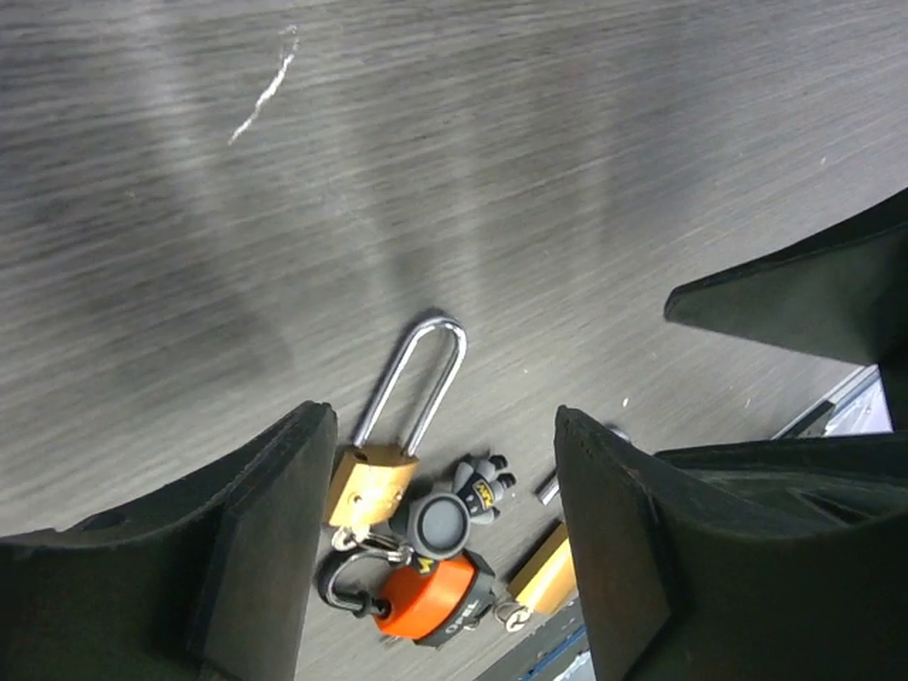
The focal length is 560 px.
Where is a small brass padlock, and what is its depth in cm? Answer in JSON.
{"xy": [371, 481], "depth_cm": 19.0}
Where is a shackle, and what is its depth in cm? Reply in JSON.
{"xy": [436, 319], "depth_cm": 18.5}
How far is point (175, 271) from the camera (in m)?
0.130
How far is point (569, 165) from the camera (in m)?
0.189
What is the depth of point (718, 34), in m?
0.203
